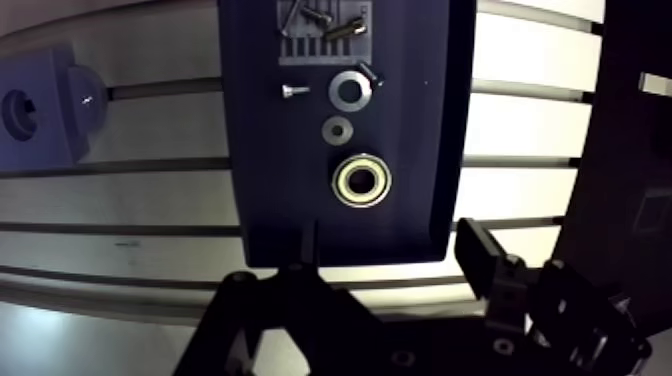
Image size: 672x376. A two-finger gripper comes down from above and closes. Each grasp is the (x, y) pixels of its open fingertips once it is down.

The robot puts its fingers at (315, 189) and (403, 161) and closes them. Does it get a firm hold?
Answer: Yes

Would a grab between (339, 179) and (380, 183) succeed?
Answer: No

